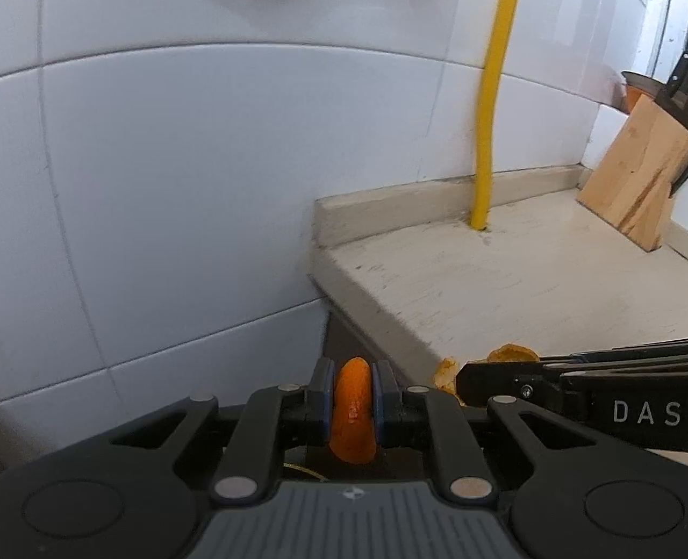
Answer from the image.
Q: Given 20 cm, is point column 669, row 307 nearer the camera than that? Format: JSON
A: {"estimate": false}
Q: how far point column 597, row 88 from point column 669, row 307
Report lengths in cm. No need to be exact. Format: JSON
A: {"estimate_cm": 41}
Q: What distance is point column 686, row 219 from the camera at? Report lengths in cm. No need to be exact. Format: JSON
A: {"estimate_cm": 49}
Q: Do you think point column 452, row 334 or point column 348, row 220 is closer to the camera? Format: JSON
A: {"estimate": "point column 452, row 334"}
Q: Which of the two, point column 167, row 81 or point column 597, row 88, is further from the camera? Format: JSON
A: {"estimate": "point column 597, row 88"}
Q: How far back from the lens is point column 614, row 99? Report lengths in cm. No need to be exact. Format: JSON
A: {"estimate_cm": 58}
